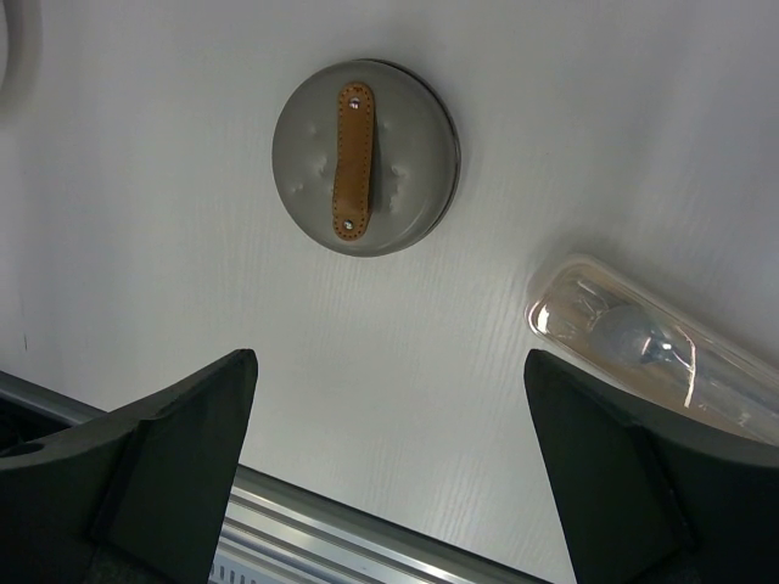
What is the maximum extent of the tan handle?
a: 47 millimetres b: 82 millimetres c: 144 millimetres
b: 82 millimetres
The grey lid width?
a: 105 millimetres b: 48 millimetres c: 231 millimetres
a: 105 millimetres
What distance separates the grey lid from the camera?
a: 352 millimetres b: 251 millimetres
b: 251 millimetres
